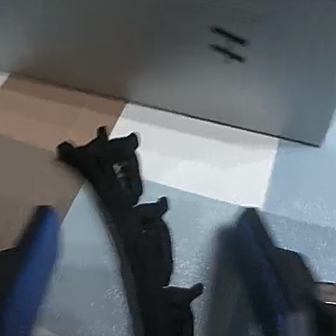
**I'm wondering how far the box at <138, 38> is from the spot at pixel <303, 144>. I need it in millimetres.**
74 mm.

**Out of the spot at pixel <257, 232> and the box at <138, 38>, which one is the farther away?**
The box at <138, 38>.

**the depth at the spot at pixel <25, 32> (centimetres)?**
14.9 cm.

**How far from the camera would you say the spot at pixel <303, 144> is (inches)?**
5.9 in.

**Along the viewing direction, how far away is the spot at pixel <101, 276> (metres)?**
0.124 m.

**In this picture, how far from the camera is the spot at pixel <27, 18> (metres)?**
0.142 m.

